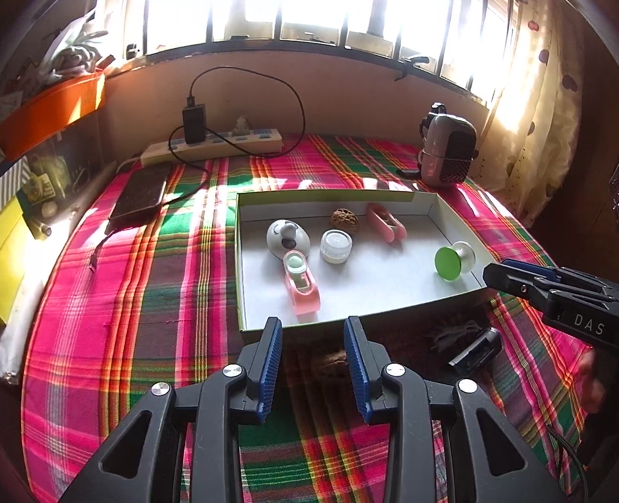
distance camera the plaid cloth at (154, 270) 19.0 centimeters.
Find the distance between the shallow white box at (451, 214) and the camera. 25.4 centimeters.
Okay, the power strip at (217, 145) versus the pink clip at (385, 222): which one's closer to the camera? The pink clip.
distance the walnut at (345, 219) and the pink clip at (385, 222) 5.2 centimeters.
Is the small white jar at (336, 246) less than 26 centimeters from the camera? Yes.
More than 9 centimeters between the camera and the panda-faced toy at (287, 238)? Yes.
